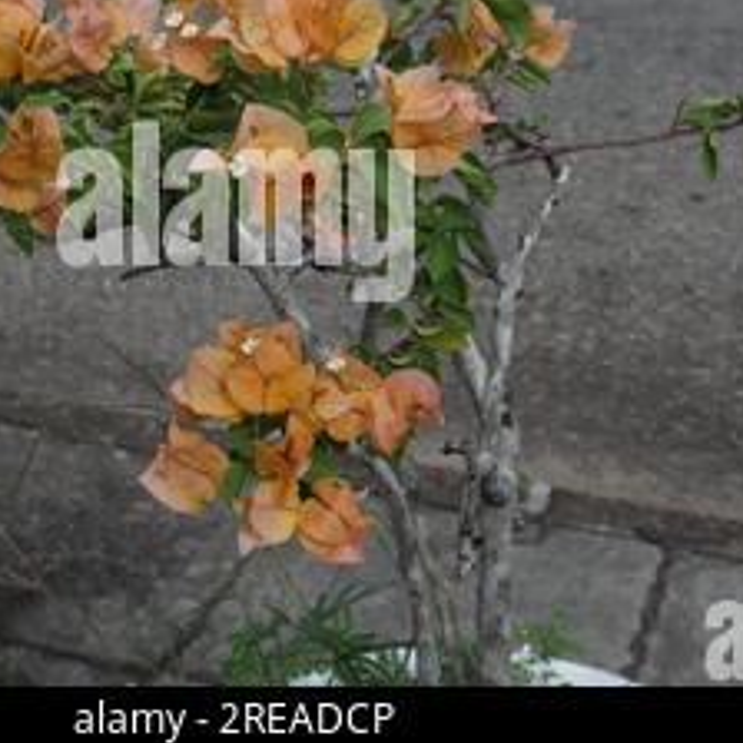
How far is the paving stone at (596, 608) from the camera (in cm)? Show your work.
Edge pixels: (514, 567), (646, 605)
Real size ≈ 26.9 cm
Size in the image = √((646 - 514)² + (605 - 567)²) = 137 px
Focal length ≈ 1800 px
Depth = focal length · real size / size in the image = 1800 · 26.9 / 137 = 353.4 cm
